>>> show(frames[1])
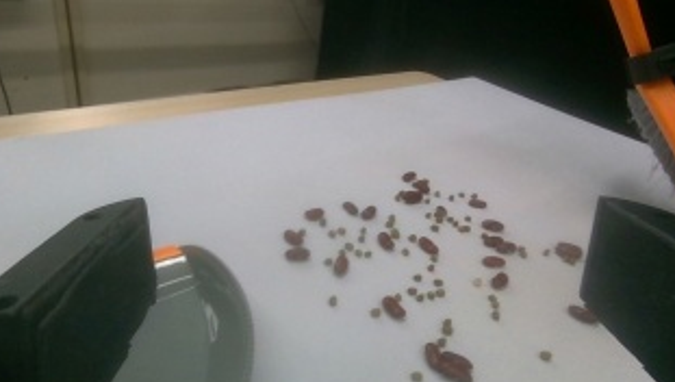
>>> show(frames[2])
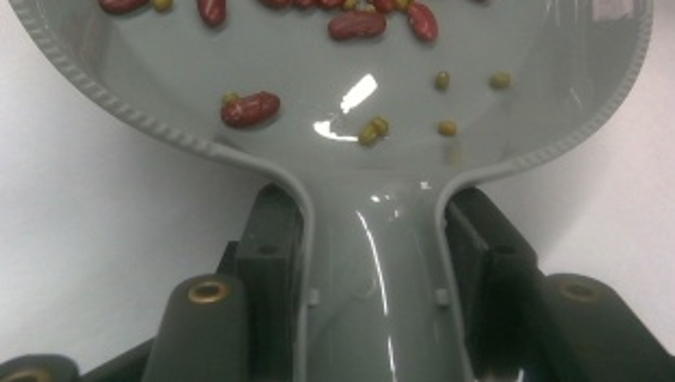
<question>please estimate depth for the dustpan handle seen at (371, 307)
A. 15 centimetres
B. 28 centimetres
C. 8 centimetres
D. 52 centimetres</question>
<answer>C. 8 centimetres</answer>
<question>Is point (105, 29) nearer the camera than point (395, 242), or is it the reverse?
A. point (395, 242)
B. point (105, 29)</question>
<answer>A. point (395, 242)</answer>
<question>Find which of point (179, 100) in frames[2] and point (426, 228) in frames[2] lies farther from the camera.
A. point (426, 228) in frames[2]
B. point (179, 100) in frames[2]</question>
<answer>B. point (179, 100) in frames[2]</answer>
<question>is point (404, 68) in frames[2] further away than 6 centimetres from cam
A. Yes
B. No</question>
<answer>A. Yes</answer>
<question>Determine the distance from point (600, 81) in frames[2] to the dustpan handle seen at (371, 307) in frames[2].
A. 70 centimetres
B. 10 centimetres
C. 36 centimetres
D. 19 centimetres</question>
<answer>B. 10 centimetres</answer>
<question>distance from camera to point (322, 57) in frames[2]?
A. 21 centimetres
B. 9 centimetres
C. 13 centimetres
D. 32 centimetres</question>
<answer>C. 13 centimetres</answer>
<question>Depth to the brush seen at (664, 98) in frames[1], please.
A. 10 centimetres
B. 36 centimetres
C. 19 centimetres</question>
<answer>B. 36 centimetres</answer>
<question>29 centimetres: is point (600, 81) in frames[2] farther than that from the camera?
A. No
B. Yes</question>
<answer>A. No</answer>
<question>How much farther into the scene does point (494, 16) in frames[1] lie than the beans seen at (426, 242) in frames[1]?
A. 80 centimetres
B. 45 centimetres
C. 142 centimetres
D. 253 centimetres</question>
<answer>A. 80 centimetres</answer>
